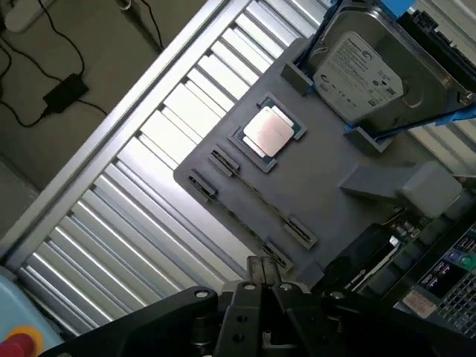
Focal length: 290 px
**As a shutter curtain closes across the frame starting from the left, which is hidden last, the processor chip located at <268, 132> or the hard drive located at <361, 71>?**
the hard drive

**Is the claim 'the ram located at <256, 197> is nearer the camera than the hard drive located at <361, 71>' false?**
yes

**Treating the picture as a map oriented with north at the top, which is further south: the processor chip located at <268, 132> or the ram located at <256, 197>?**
the ram

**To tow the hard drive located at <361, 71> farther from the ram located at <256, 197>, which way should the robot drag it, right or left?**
right

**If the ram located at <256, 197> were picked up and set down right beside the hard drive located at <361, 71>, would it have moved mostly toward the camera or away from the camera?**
toward the camera

